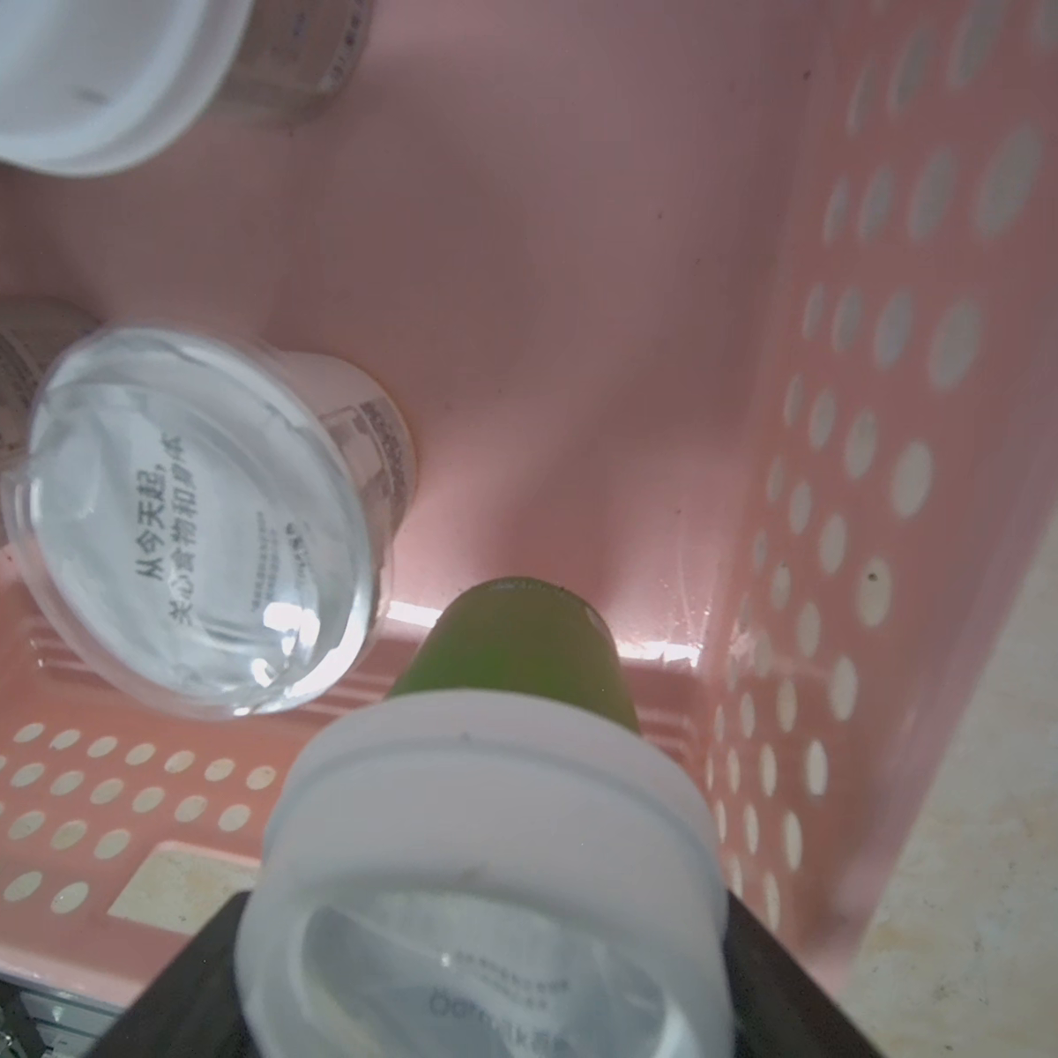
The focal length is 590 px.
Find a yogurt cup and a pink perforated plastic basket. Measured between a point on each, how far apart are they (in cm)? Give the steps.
Yogurt cup: at (209, 494), depth ≈ 10.6 cm
Pink perforated plastic basket: at (726, 262), depth ≈ 12.4 cm
Gap in the image plane ≈ 11.1 cm
Depth gap = 12.4 − 10.6 = 1.8 cm
Total distance = √(gap in the image plane² + depth gap²) = √(11.1² + 1.8²) = 11.2 cm
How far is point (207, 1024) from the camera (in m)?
0.068
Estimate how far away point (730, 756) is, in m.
0.140
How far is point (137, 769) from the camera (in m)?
0.186
